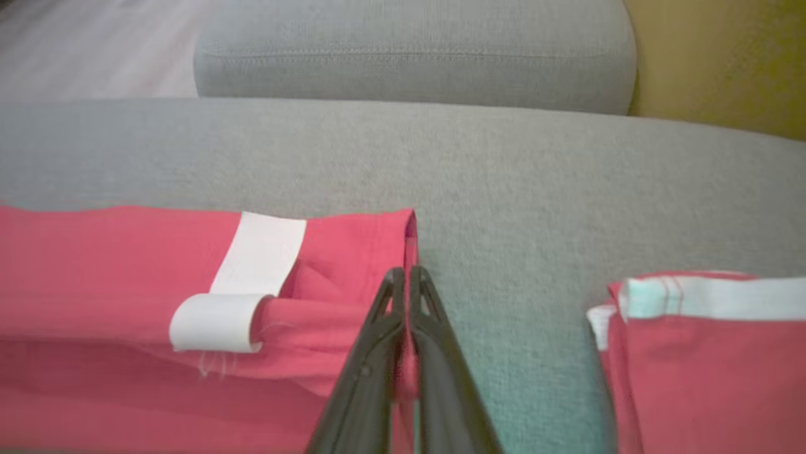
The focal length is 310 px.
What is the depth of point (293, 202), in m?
0.199
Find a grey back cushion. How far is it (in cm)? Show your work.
Position in the image: (409, 50)
Edges: (195, 57), (636, 57)
Apparent size = 636 - 195 = 441 px
True size ~ 51.1 cm
Distance = focal length * true size / apparent size = 310 * 51.1 / 441 = 35.9 cm
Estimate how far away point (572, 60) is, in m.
0.323
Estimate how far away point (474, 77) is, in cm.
33.2
